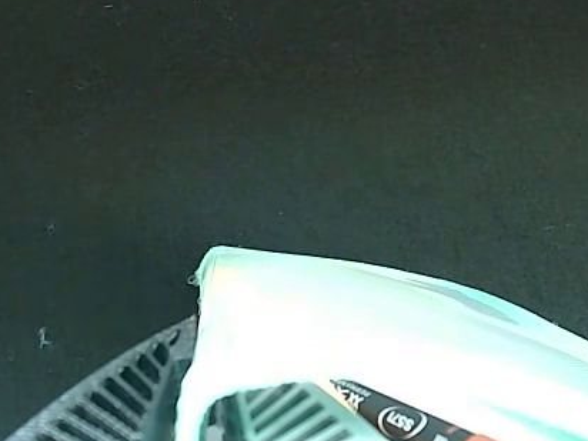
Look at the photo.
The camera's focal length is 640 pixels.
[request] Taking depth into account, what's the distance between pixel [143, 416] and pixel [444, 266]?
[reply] Around 0.214m
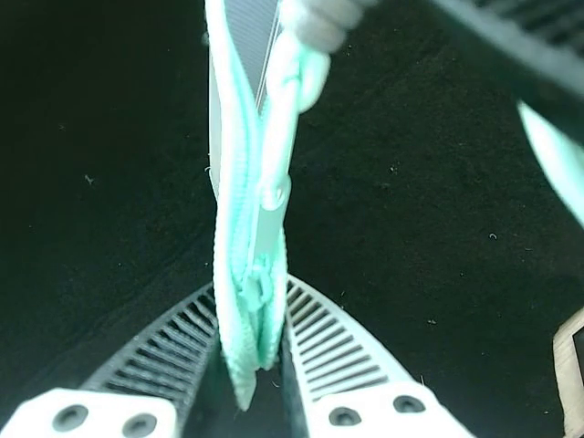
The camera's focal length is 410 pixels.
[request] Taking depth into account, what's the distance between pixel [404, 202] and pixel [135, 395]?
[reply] Around 0.239m
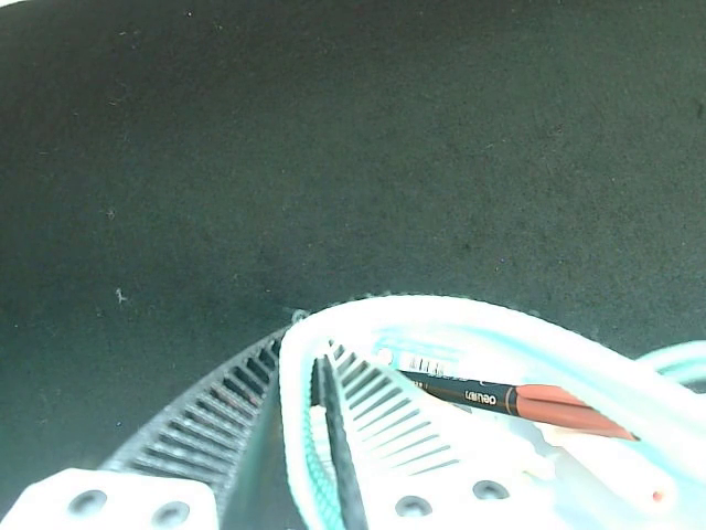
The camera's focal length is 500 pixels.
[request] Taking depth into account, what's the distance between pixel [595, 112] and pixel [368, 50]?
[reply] Around 0.114m
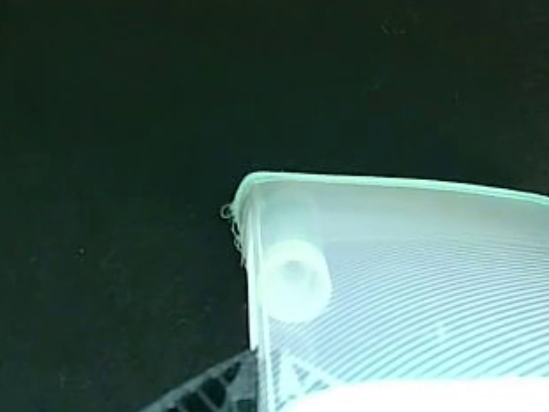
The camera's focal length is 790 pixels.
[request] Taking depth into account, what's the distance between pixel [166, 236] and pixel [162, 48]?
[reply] Around 0.069m
